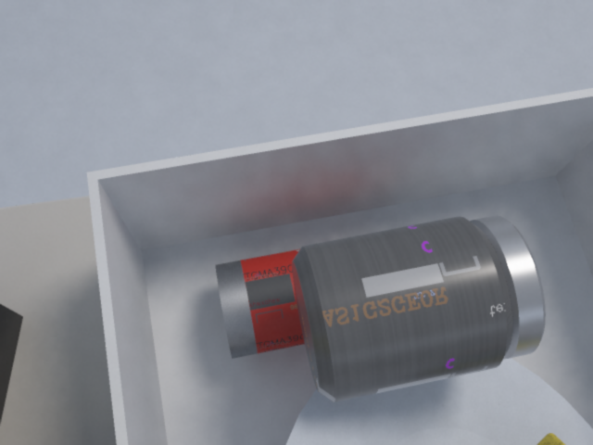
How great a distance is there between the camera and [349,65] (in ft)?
5.149

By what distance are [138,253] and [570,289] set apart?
0.928 ft

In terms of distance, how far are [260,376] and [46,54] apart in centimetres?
137.6

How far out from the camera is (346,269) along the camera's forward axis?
0.907ft

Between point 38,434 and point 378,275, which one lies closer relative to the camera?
point 378,275

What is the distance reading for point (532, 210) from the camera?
44.3 centimetres

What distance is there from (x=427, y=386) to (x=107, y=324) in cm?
17.5

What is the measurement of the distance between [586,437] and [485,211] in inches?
6.05

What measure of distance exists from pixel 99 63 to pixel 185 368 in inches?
51.21

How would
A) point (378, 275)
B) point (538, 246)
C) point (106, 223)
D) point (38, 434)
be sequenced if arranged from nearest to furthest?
point (378, 275) → point (106, 223) → point (38, 434) → point (538, 246)

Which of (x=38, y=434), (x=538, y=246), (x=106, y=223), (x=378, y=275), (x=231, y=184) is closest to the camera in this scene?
(x=378, y=275)

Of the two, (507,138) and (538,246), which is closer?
(507,138)

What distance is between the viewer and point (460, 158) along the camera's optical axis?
0.384m

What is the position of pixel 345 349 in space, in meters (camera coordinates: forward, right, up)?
(0.267, 0.020, -0.053)

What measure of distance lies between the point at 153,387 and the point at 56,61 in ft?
4.452

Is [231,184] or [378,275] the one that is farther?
[231,184]

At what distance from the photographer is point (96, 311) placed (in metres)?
0.410

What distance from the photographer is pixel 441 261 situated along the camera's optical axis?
10.88 inches

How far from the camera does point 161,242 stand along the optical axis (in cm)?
41.4

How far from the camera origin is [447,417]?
1.161 ft

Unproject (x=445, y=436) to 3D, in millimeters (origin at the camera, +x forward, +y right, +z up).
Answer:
(348, 81, -116)

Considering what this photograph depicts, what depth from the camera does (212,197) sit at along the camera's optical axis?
36.1cm

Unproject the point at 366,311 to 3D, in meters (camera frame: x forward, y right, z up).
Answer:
(0.268, 0.029, -0.037)
